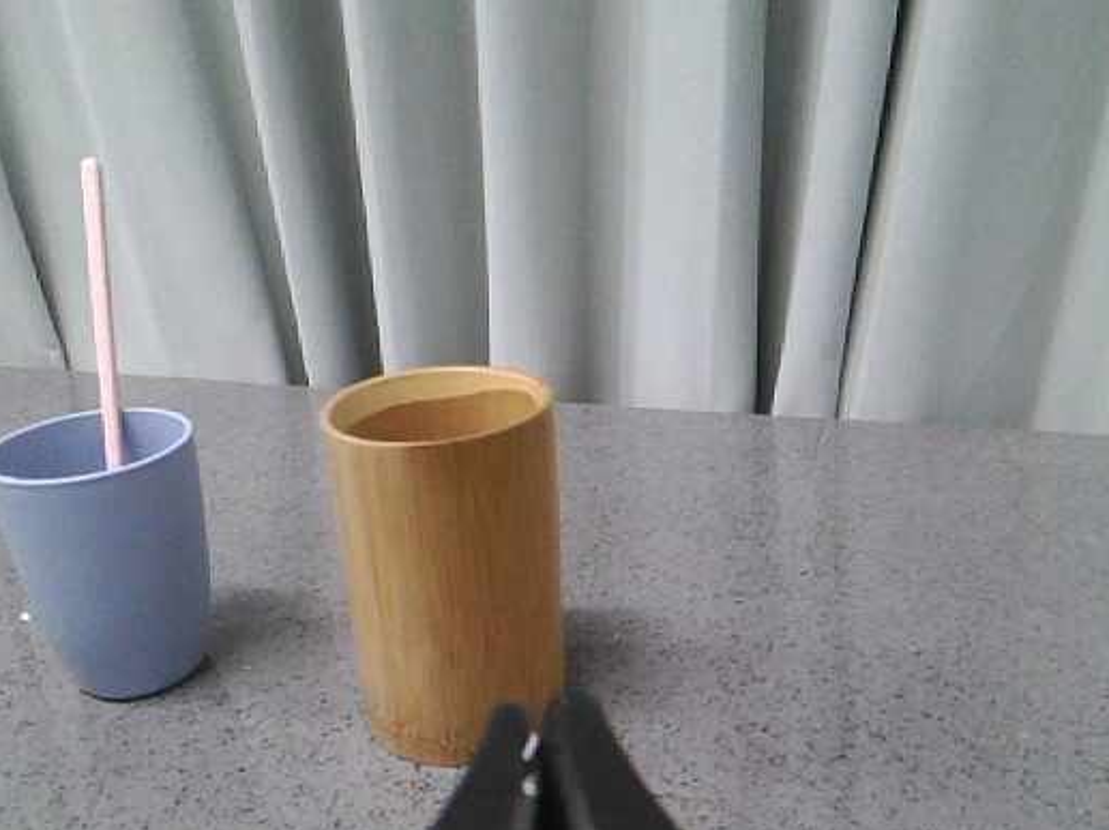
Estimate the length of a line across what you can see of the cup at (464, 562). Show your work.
True size ≈ 7.4 cm
Edge pixels: (348, 581), (558, 548)
Size in the image = √((558 − 348)² + (581 − 548)²) = 213 px
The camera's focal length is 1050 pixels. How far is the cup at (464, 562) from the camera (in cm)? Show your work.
Distance from the camera = focal length × true size ÷ size in the image = 1050 × 7.4 ÷ 213 = 36.5 cm
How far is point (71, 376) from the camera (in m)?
0.846
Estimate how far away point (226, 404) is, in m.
0.764
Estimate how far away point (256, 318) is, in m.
0.796
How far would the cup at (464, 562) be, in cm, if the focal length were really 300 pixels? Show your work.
Distance from the camera = focal length × true size ÷ size in the image = 300 × 7.4 ÷ 213 = 10.4 cm
